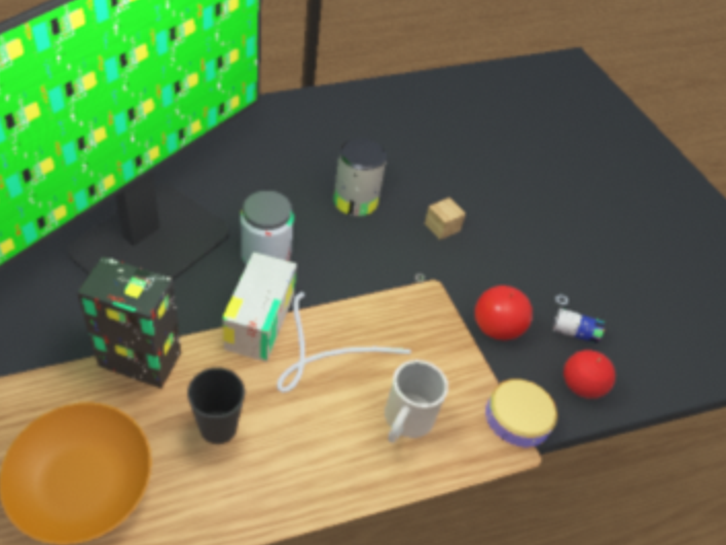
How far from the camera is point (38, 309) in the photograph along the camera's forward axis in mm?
1016

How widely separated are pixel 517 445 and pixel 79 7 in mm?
753

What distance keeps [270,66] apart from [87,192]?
6.066 ft

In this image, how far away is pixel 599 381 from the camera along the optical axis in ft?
3.292

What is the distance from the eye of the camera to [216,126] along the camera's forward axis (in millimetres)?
1097

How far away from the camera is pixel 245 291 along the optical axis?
99.1cm

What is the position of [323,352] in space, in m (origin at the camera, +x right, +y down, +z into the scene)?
(-0.057, 0.113, 1.027)

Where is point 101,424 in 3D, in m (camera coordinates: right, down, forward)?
(-0.334, 0.195, 0.898)

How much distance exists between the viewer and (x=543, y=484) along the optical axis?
5.694ft

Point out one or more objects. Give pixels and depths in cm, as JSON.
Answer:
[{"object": "jar", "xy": [266, 227], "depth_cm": 103.6}, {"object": "monitor", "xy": [103, 103], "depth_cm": 87.4}, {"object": "can", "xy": [521, 412], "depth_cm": 97.4}, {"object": "box", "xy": [260, 307], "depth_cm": 97.6}]

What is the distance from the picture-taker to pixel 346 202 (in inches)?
46.98

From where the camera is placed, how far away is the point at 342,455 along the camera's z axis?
93.7cm

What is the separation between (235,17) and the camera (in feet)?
3.264

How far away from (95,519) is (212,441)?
168mm

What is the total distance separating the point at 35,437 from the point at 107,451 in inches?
3.59
